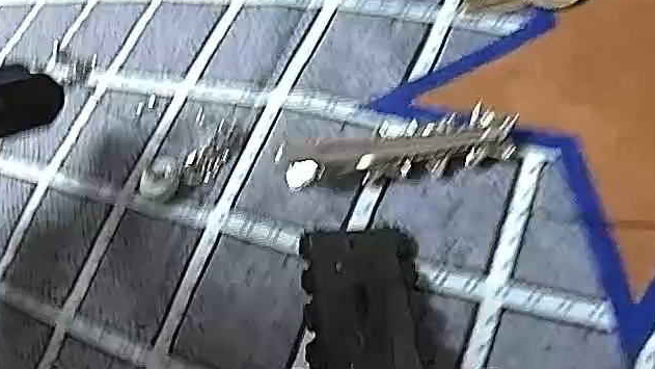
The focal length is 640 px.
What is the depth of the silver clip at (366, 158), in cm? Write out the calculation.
Actual size ~ 6.5 cm
Opposite edges: (284, 174), (511, 132)
Size in pixels = sqrt((511 - 284)**2 + (174 - 132)**2) = 231 px
Depth = focal length * actual size / size in pixels = 640 * 6.5 / 231 = 18.0 cm
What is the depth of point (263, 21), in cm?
21.3
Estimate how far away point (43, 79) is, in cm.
17.1
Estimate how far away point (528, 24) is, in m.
0.189
